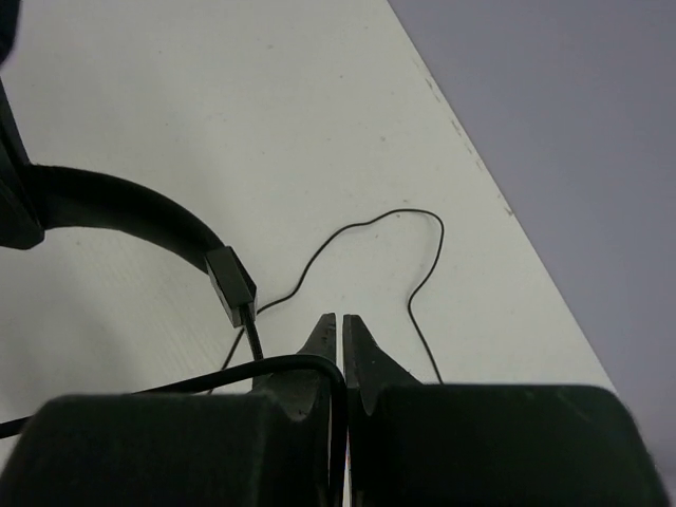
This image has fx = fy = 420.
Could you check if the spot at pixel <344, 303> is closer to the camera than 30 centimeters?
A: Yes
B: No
B

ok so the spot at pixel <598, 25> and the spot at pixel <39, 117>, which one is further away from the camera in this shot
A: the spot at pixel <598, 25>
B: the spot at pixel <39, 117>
A

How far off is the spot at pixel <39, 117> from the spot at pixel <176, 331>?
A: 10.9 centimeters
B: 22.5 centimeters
B

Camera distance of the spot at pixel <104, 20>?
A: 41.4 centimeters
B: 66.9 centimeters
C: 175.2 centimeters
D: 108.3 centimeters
A

